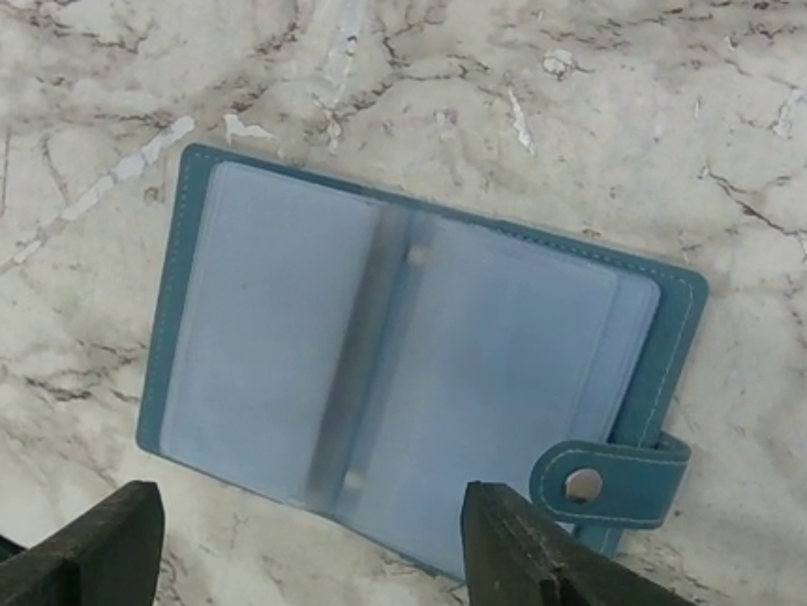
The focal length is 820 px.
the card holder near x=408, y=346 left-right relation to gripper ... right
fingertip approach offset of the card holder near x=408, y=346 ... 8 centimeters
